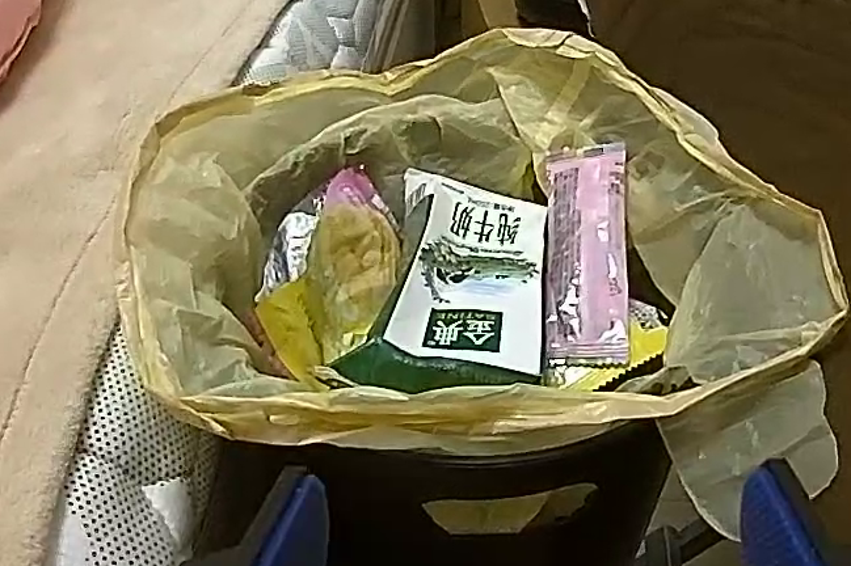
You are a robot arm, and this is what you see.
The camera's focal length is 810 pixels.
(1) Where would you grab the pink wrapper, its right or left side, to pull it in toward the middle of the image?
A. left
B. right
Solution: A
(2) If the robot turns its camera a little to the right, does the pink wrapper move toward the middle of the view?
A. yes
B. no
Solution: A
